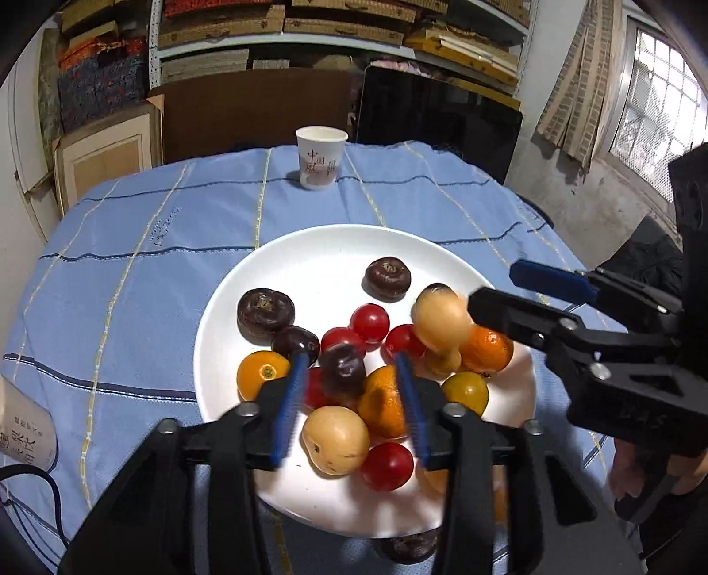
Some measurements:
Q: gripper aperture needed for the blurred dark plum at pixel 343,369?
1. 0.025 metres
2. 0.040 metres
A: 1
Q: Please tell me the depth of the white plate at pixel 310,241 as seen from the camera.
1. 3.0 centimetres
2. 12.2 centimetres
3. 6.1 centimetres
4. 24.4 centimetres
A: 4
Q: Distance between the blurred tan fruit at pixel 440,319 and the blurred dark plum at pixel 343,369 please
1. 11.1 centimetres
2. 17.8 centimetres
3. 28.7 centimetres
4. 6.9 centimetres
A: 4
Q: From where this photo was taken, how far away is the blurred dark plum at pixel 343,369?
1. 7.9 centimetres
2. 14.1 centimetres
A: 2
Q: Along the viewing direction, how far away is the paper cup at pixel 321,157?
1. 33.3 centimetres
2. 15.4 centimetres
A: 1
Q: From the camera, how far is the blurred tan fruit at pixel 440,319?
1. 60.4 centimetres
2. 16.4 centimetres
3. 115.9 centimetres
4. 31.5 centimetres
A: 2
